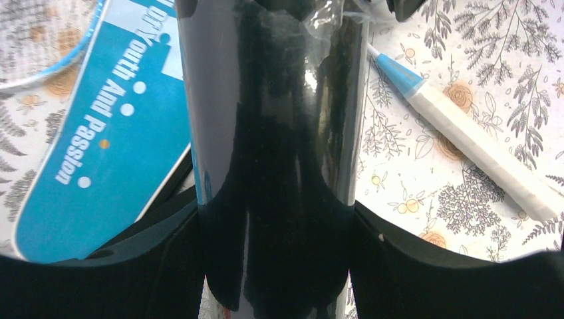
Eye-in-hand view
### Which of the point at (68, 222) and the point at (253, 264) is at the front, depth-wise?
The point at (253, 264).

### Which of the point at (218, 123) and the point at (442, 34) is at the front, depth-wise?
The point at (218, 123).

### Which of the point at (97, 206) and the point at (26, 107) is at the front, depth-wise?
The point at (97, 206).

### Tell me the distance from the camera to the point at (406, 48). [cm]
28.5 cm.

### How far is the point at (26, 107) located from the point at (253, 264) in cm?
34.8 cm.

